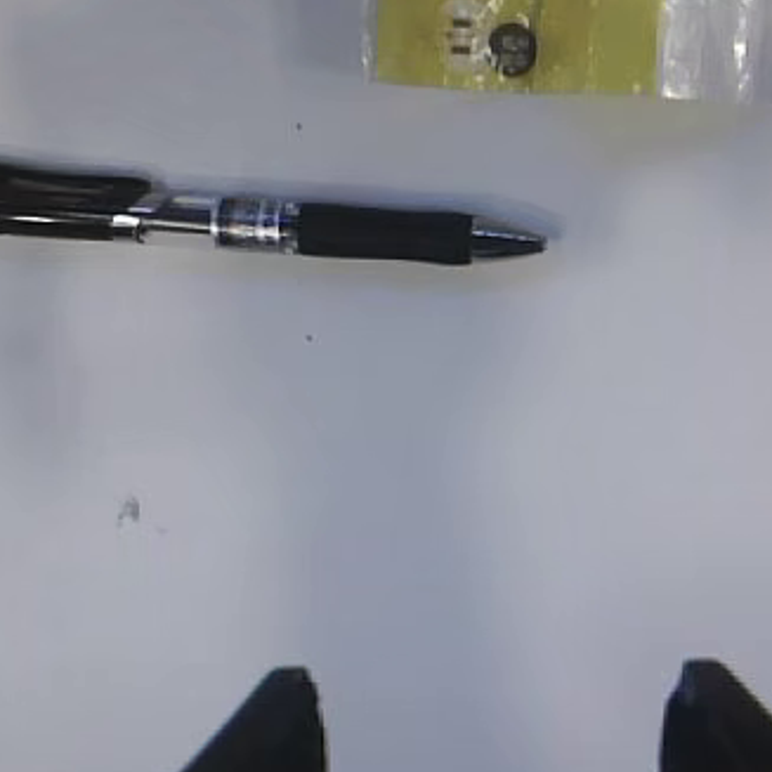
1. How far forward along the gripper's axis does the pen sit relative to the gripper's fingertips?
Around 0.156 m
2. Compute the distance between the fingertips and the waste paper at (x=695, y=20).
Around 0.161 m
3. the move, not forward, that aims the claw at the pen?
0.055 m left; 0.015 m up
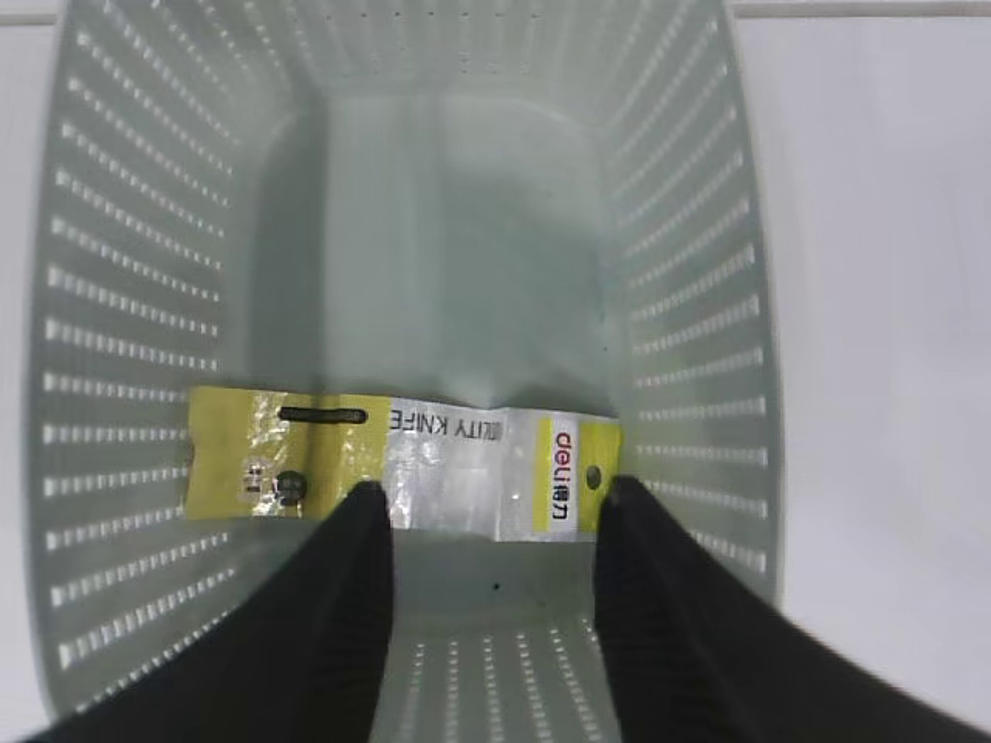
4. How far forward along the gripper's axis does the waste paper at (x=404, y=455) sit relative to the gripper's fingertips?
Around 0.093 m
